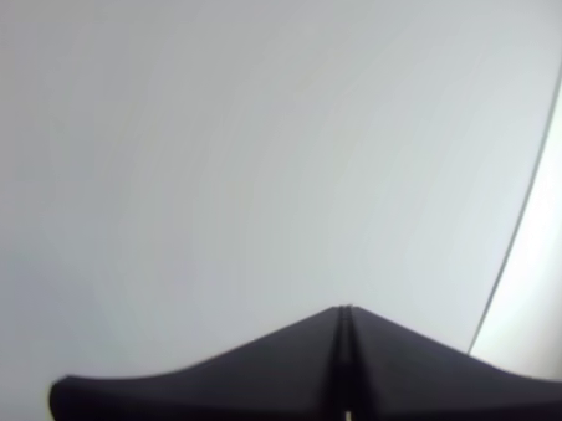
Is it the point at x=492, y=283 or the point at x=294, y=338 that's farther from the camera?
Answer: The point at x=492, y=283.
I'd like to know the distance between the point at x=294, y=338 and the point at x=492, y=283.
Answer: Roughly 43.3 inches in a straight line.
The point at x=184, y=258 is how far from the camera?
Answer: About 24.6 inches.
the point at x=172, y=148 vs the point at x=422, y=61, which is further away
Answer: The point at x=422, y=61 is deeper.
